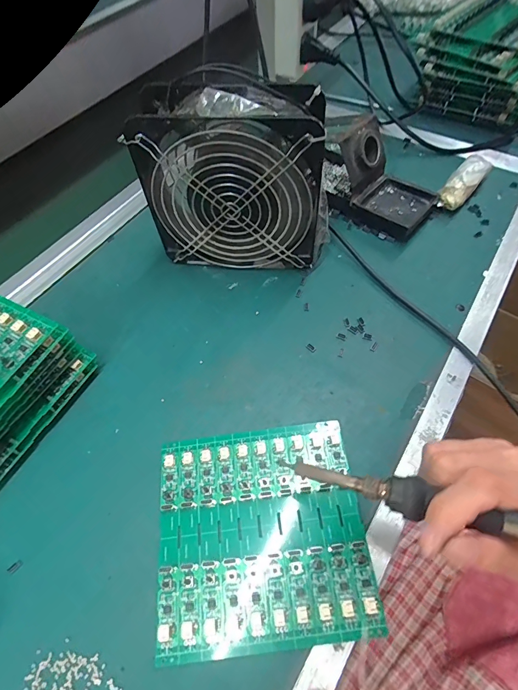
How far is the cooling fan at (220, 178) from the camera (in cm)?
33.3
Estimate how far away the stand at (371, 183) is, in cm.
39.8
